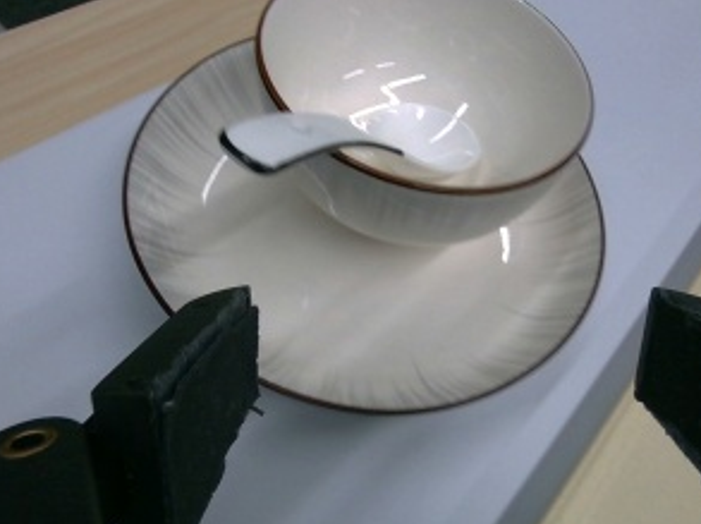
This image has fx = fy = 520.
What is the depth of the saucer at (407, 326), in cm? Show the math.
Real size ≈ 16.6 cm
Edge pixels: (128, 166), (573, 327)
Apparent size = √((573 − 128)² + (327 − 166)²) = 473 px
Depth = focal length × real size ÷ apparent size = 520 × 16.6 ÷ 473 = 18.2 cm
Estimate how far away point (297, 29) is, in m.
0.19
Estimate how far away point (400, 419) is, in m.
0.19
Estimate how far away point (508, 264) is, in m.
0.22
